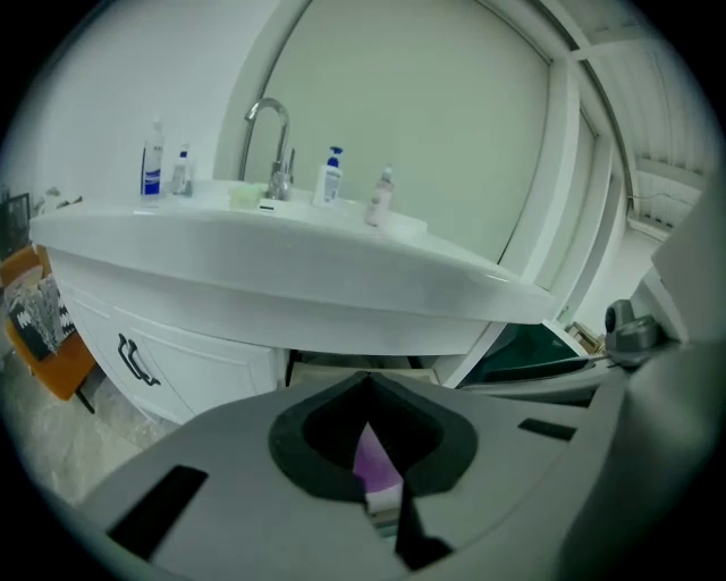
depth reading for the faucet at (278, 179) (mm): 384
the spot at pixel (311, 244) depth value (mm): 92
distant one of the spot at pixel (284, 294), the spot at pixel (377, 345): spot at pixel (377, 345)
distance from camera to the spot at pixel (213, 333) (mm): 149
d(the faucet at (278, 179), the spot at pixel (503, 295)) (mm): 530
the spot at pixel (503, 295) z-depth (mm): 139
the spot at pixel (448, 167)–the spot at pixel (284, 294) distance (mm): 894
